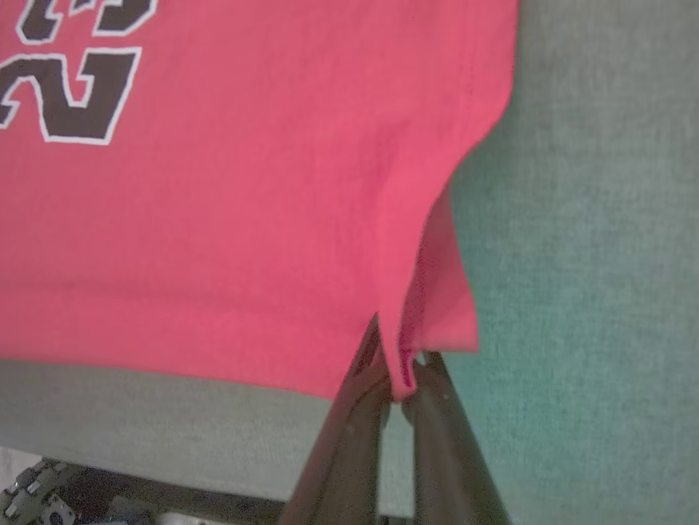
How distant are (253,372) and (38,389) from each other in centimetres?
14.4

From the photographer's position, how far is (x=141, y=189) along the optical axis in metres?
0.161

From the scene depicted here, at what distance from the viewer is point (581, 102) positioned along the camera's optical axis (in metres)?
0.117

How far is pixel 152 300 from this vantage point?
167 millimetres

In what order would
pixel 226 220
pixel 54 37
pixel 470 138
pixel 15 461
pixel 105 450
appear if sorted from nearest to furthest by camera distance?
pixel 470 138
pixel 226 220
pixel 54 37
pixel 105 450
pixel 15 461

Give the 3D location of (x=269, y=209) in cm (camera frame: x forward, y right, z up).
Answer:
(14.0, -3.0, 1.9)

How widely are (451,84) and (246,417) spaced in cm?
15.9

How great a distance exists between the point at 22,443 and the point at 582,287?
317 millimetres

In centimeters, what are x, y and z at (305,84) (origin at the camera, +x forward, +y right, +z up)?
(13.8, -1.6, 6.5)

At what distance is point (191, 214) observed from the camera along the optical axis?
15.4 centimetres

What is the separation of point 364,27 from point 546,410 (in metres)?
0.154

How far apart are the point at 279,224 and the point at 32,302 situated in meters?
0.143

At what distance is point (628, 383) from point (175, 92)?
0.670ft

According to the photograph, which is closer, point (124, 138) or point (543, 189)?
point (543, 189)

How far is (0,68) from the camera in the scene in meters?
0.183

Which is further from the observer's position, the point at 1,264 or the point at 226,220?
the point at 1,264

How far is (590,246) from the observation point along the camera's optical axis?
115mm

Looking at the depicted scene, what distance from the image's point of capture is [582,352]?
11.8 cm

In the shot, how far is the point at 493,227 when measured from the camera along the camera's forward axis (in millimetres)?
125

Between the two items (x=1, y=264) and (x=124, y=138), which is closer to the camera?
(x=124, y=138)

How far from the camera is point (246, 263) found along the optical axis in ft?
0.478

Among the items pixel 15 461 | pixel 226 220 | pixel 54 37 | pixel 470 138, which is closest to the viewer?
pixel 470 138

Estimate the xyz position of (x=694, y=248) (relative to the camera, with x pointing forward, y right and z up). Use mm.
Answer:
(105, 114, 5)
